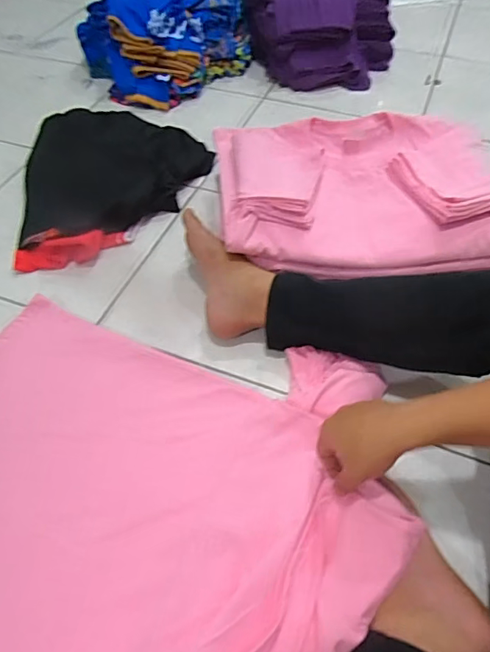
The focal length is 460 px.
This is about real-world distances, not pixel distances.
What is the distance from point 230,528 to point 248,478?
0.060 metres

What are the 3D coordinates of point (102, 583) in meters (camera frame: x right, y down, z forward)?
(-0.163, 0.294, 0.524)

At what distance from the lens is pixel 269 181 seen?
75.4 cm

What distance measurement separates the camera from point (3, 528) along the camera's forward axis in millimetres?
572

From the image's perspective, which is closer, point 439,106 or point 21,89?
point 439,106

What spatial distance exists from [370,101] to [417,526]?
1113 mm

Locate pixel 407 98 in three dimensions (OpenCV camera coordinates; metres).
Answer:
(0.434, -0.609, 1.219)

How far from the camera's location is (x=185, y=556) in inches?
20.41

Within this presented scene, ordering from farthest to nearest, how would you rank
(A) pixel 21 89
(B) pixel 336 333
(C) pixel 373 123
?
(A) pixel 21 89 > (C) pixel 373 123 > (B) pixel 336 333

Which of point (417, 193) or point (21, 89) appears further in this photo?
point (21, 89)

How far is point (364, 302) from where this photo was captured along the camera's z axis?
62.2 cm

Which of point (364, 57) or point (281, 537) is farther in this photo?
point (364, 57)

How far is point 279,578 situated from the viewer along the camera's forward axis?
0.490 m

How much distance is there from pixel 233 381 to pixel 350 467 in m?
0.255

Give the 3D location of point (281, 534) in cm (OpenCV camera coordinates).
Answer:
(4.1, 23.7, 51.7)

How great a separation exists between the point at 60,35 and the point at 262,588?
70.08 inches

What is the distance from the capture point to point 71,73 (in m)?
1.354

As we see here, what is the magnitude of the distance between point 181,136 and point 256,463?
0.825m

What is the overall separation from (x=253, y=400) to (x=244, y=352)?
102 mm

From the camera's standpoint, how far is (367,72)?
1247 millimetres

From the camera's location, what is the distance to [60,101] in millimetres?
1287

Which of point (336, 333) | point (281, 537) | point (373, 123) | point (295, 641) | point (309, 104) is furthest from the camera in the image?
point (309, 104)

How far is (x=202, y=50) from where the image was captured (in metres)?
1.241
